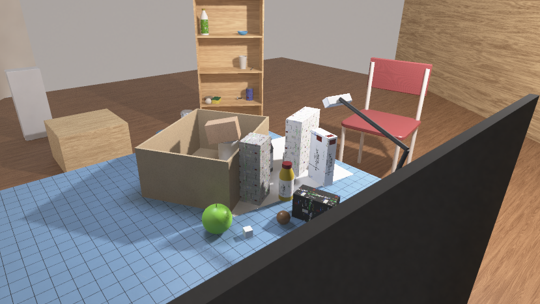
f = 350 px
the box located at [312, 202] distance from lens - 37.8 inches.
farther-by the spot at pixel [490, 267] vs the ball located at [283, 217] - 34.0 inches.
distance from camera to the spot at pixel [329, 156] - 44.5 inches.
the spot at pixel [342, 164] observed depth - 52.3 inches.
